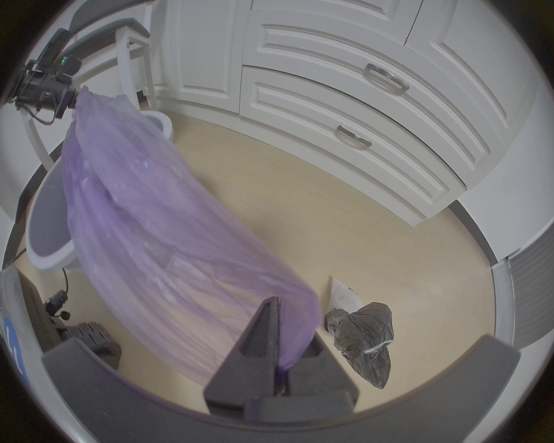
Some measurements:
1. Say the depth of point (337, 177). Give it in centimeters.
50.3 cm
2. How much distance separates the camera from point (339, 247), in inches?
14.4 in
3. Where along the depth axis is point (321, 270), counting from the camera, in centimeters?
32.4 cm
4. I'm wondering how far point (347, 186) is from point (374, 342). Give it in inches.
19.0 in
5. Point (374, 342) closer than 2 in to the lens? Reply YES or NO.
NO
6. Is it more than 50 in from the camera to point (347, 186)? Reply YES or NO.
NO
